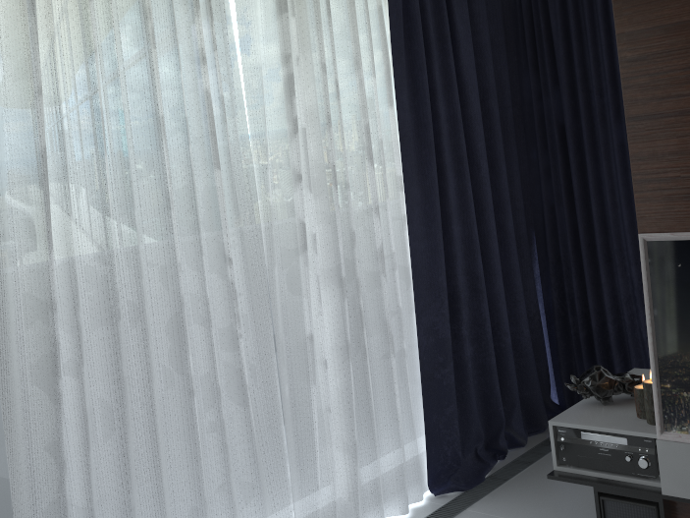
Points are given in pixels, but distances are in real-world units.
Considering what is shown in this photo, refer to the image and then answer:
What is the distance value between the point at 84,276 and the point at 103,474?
0.63 meters

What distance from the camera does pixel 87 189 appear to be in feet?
9.01

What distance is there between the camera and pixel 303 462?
3490mm

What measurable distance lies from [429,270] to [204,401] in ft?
4.60

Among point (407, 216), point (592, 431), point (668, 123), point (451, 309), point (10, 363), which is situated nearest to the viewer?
point (10, 363)

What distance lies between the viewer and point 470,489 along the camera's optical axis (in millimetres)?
4155

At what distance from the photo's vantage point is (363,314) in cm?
376

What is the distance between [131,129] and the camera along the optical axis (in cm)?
292

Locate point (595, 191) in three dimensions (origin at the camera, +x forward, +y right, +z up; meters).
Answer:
(4.60, 1.31, 0.36)

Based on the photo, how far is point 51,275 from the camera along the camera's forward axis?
2.58 meters

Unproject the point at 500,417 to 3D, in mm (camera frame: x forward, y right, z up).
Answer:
(4476, 773, -783)

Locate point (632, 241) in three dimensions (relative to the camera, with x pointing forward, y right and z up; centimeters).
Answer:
(454, 148, 10)

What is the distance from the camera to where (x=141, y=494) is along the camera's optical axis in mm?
2926

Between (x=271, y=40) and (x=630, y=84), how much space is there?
1360 millimetres

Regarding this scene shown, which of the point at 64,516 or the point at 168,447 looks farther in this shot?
the point at 168,447

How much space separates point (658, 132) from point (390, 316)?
4.65ft

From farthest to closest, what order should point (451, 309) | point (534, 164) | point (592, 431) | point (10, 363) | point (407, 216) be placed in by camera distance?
1. point (534, 164)
2. point (451, 309)
3. point (407, 216)
4. point (592, 431)
5. point (10, 363)

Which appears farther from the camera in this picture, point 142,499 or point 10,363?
point 142,499

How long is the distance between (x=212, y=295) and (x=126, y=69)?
87 cm

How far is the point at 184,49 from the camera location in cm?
306

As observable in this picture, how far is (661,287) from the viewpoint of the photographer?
3.02 m

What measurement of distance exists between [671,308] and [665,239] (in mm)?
232
